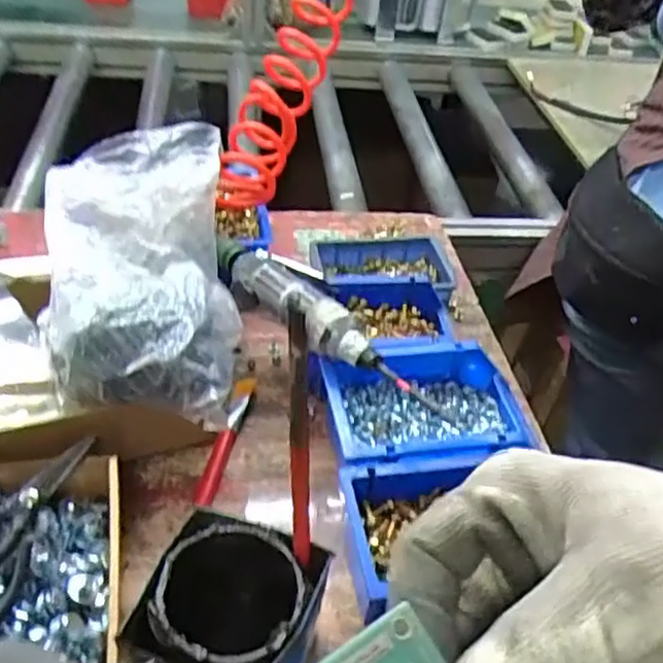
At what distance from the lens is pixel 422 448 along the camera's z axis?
520 millimetres

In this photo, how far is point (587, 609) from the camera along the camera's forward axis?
0.564 ft

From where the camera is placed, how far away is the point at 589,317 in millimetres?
821

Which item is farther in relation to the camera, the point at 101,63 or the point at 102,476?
the point at 101,63

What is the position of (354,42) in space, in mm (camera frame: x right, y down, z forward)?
(48, -595, 1435)

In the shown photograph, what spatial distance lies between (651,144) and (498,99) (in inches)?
32.73

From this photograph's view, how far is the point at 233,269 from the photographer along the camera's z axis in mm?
637

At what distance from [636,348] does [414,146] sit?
56.3 cm

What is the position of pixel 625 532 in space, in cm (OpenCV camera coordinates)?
(7.8, 5.3, 18.4)

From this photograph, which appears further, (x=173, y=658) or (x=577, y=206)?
(x=577, y=206)

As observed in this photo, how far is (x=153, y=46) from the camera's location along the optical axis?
133.9 cm

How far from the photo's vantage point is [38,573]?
1.564 ft

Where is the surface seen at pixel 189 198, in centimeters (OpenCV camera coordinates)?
(-13.3, -12.5, 65.4)

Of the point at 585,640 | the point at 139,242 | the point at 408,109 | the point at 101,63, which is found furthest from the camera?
the point at 101,63

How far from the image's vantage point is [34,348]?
0.589 meters

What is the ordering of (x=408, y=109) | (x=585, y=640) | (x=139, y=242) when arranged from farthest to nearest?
(x=408, y=109)
(x=139, y=242)
(x=585, y=640)

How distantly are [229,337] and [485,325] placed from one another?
0.299 metres

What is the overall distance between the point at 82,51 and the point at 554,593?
4.357ft

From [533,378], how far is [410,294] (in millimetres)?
1027

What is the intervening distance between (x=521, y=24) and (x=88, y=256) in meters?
1.227

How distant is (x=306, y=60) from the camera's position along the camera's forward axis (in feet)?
2.676

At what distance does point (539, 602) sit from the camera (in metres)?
0.181

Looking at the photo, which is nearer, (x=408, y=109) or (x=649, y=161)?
(x=649, y=161)
